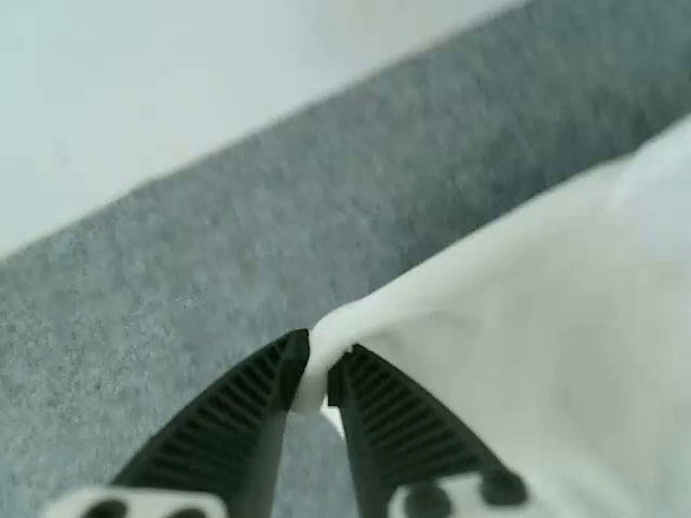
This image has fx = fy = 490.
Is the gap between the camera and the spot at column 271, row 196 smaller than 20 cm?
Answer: no
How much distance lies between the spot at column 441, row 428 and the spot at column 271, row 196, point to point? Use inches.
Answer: That's roughly 9.5 in.
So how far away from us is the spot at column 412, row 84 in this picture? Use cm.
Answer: It's about 30.6 cm away.
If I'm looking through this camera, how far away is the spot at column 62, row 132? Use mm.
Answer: Its depth is about 293 mm.
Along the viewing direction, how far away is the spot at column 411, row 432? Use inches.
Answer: 3.7 in from the camera.
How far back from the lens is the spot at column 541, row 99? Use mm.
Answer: About 277 mm from the camera.
